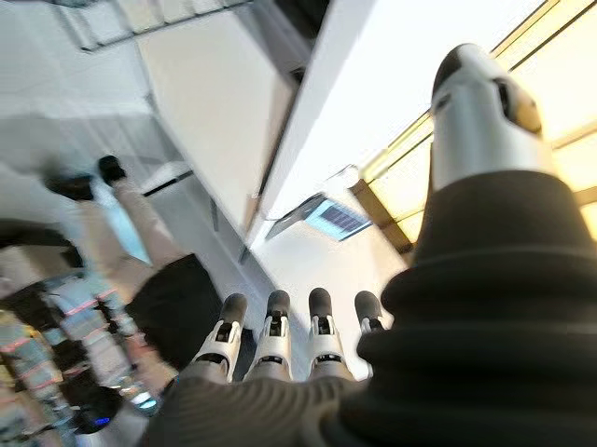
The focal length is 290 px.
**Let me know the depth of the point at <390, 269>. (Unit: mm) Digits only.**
1148

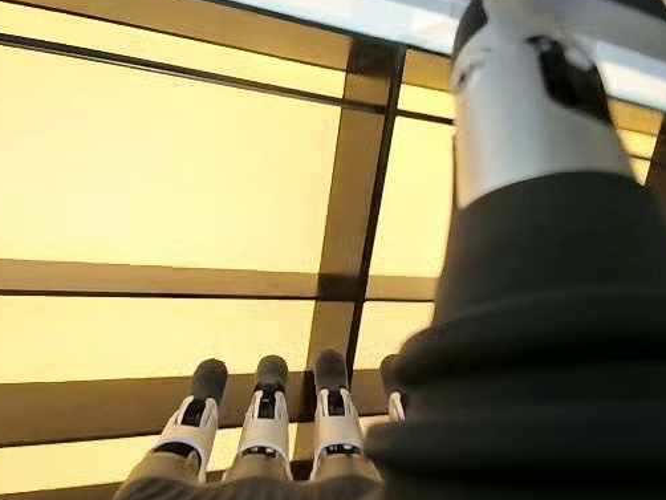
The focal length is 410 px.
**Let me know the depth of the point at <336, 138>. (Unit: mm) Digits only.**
432

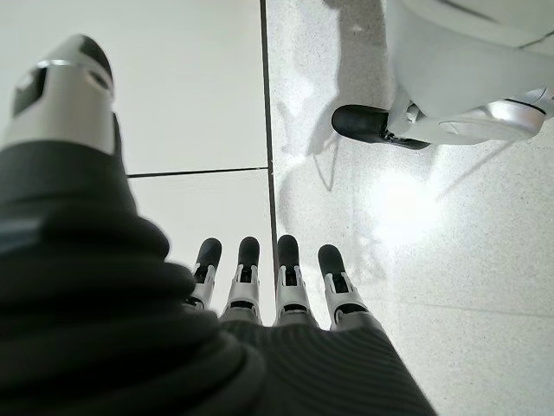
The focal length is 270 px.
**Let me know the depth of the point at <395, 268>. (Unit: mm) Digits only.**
564

